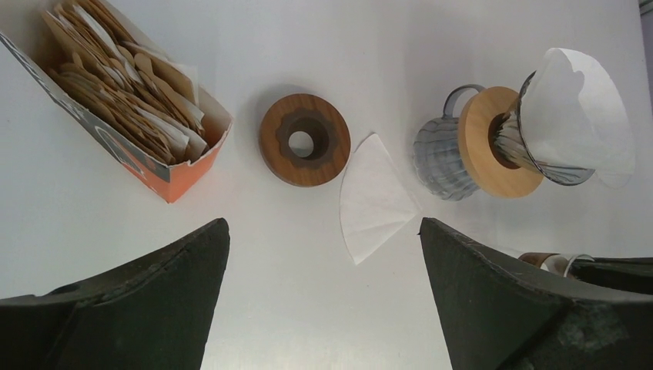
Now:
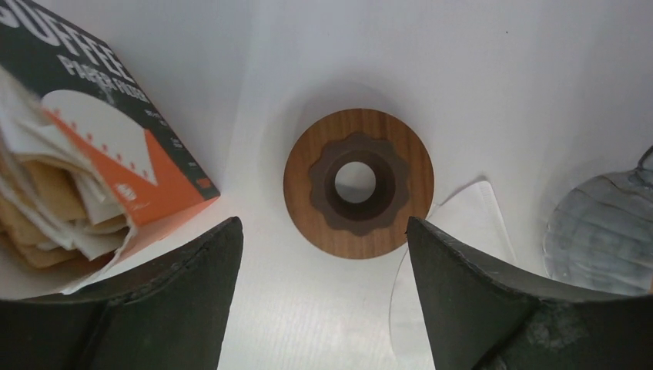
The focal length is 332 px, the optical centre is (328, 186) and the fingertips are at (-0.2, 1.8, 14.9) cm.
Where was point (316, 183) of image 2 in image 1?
[282, 140]
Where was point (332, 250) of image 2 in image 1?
[300, 181]
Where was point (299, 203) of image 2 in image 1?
[273, 155]
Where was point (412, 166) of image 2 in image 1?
[334, 123]
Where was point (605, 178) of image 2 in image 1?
[433, 121]
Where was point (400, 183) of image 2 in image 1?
[330, 134]
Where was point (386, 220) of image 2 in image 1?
[328, 157]
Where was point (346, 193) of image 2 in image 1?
[297, 151]
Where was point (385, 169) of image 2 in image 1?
[319, 128]
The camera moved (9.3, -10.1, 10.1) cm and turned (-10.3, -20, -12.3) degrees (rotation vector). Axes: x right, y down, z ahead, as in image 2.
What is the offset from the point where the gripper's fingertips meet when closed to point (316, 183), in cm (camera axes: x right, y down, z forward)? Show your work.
Match in image 1: (282, 140)
Lens distortion: small
Corrected for the turn = (282, 140) rotated by (10.3, 20, 12.3) degrees = (418, 79)
Parallax in y = 79 - 183 = -104 px
Pixels from centre = 79 - 186 = -107 px
Depth = (focal length * move down - pixels from centre * move ahead) / parallax = (332 * (-10.1) - (-107) * 10.1) / (-104) = (-3353.2 - (-1080.7)) / (-104) = -2272.5 / (-104) = 21.9 cm
Right of the camera = (x - centre x) * depth / focal length = (316 - 328) * 21.9 / 332 = -0.8 cm
Down from the camera = (y - centre y) * depth / focal length = (183 - 186) * 21.9 / 332 = -0.2 cm
From the fingertips = (right, down, depth) - fingertips = (-0.8, -0.2, 21.9) - (-0.2, 1.8, 14.9) = (-0.6, -2.0, 7.0) cm
Is that point where the fingertips would close? no
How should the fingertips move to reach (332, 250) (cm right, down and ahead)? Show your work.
Match in image 1: (300, 181)
Lens distortion: small
Corrected for the turn = (300, 181) rotated by (10.3, 20, 12.3) degrees = (427, 126)
Parallax in y = 126 - 250 = -124 px
Pixels from centre = 126 - 186 = -60 px
Depth = (focal length * move down - pixels from centre * move ahead) / parallax = (332 * (-10.1) - (-60) * 10.1) / (-124) = (-3353.2 - (-606)) / (-124) = -2747.2 / (-124) = 22.2 cm
Right of the camera = (x - centre x) * depth / focal length = (332 - 328) * 22.2 / 332 = 0.3 cm
Down from the camera = (y - centre y) * depth / focal length = (250 - 186) * 22.2 / 332 = 4.3 cm
From the fingertips = (right, down, depth) - fingertips = (0.3, 4.3, 22.2) - (-0.2, 1.8, 14.9) = (0.5, 2.5, 7.3) cm
Is that point where the fingertips would close? no
